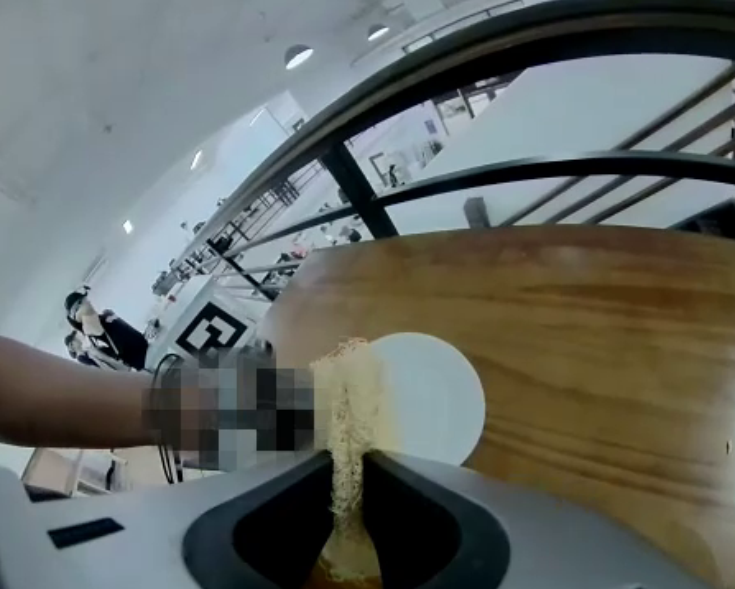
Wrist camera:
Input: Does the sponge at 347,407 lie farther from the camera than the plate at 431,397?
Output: nope
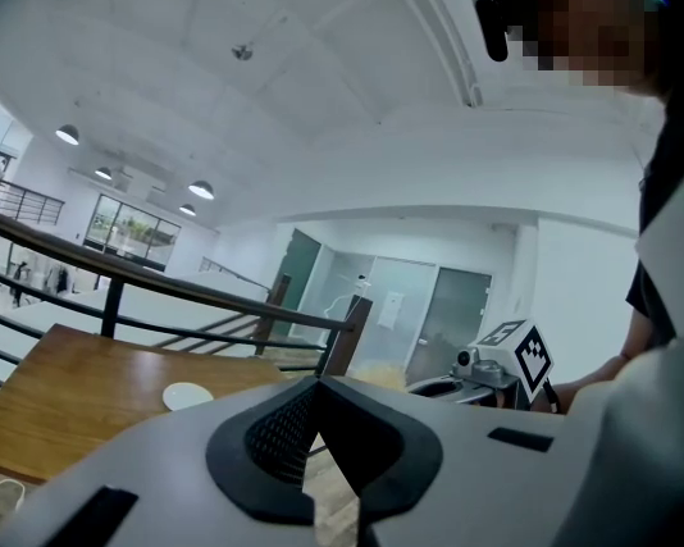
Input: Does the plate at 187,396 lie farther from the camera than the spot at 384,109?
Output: nope
